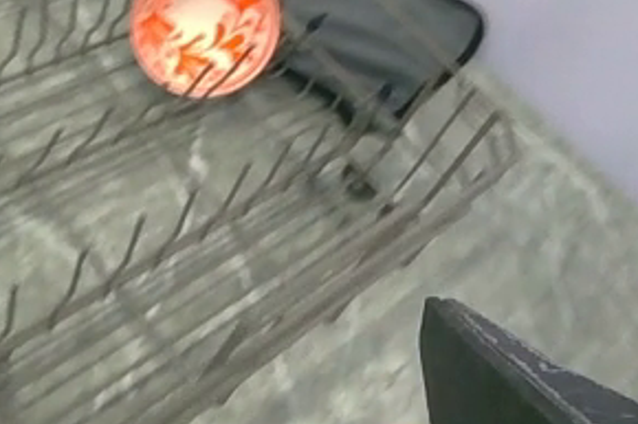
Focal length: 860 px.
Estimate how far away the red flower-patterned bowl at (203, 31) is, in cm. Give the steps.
True size ≈ 11.4 cm
Opposite edges: (133, 15), (278, 30)
Apparent size = sqrt((278 - 133)^2 + (30 - 15)^2) = 146 px
Distance from the camera = focal length * true size / apparent size = 860 * 11.4 / 146 = 67.2 cm
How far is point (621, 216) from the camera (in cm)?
83.1
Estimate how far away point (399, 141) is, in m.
0.799
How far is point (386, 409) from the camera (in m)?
0.624
